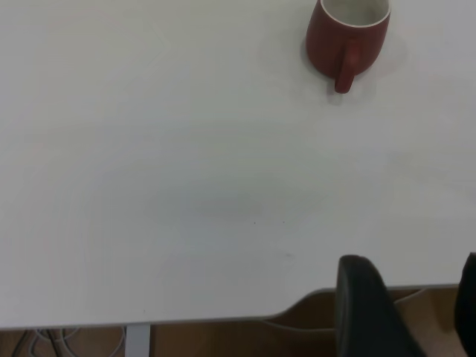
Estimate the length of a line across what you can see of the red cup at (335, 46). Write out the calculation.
Physical span: about 9.3 cm
Endpoints: (306, 46), (381, 46)
Span in the image = 381 - 306 = 75 px
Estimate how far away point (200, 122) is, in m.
0.55
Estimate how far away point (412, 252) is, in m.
0.48
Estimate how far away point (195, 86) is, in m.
0.57
